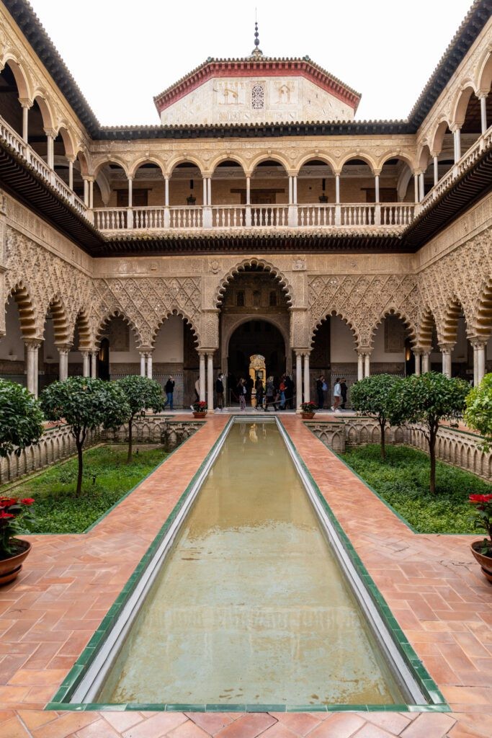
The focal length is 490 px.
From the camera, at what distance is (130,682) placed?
8.13ft

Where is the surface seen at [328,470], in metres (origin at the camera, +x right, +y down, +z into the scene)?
(1.19, 1.48, 7.09)

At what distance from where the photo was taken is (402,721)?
207 centimetres

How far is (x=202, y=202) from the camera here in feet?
54.3

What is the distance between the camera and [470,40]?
10570 millimetres

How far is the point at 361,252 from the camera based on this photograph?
15.3 m

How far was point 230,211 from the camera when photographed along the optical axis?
16031 mm

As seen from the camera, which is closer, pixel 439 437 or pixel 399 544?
pixel 399 544

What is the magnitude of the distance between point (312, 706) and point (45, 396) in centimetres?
565

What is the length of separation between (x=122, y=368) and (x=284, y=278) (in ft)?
22.4

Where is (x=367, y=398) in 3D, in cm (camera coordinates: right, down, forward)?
(260, 63, 1052)

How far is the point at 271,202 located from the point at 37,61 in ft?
28.1

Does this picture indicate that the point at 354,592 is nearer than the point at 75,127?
Yes

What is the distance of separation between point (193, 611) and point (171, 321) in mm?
15268

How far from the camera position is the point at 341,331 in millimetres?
17641

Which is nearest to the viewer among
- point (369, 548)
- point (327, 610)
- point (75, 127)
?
point (327, 610)

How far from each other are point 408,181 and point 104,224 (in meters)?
10.2

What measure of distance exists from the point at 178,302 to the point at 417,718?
1417 cm

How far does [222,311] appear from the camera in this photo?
59.3ft

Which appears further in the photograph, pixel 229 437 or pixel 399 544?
pixel 229 437

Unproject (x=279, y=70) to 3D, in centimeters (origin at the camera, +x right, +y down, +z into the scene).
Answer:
(117, -1056, 1731)

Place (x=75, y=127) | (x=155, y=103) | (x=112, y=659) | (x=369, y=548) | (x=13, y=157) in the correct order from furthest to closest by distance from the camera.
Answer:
(x=155, y=103) > (x=75, y=127) > (x=13, y=157) > (x=369, y=548) > (x=112, y=659)

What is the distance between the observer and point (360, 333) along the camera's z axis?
15.4 meters
